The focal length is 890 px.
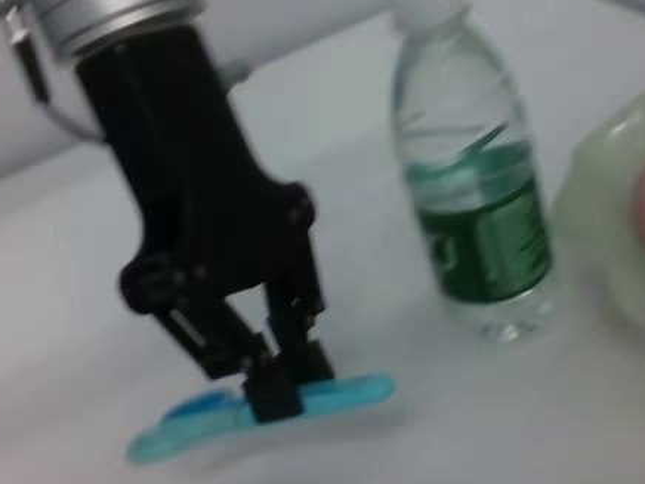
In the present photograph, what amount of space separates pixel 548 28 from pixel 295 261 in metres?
0.43

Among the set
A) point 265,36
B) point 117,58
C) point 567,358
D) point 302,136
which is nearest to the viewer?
point 117,58

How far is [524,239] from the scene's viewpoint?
15.51 inches

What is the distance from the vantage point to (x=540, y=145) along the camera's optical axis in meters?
0.56

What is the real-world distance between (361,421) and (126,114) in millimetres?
189

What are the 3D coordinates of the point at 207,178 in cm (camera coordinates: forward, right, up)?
(31.2, -3.9, 2.2)

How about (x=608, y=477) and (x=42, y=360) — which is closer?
(x=608, y=477)

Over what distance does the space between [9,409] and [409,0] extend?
324 mm

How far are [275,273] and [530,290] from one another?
0.14 meters

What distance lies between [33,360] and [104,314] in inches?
1.84

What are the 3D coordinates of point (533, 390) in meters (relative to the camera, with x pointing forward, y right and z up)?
(0.398, 0.094, -0.066)

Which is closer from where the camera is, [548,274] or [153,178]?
[153,178]

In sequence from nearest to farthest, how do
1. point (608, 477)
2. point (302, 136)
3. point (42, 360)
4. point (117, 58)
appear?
point (117, 58), point (608, 477), point (42, 360), point (302, 136)

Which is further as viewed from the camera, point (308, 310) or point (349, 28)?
point (349, 28)

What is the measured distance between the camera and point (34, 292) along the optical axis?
0.61 meters

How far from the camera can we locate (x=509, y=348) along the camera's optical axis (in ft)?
1.39

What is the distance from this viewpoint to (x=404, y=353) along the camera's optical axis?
1.460 ft

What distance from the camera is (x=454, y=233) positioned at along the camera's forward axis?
39.2 cm

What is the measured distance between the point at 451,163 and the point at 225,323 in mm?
118

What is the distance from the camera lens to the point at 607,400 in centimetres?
38.0

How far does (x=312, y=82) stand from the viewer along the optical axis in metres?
0.74

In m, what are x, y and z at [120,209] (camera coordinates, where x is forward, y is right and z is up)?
(0.665, -0.146, 0.024)

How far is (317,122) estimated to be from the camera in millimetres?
680
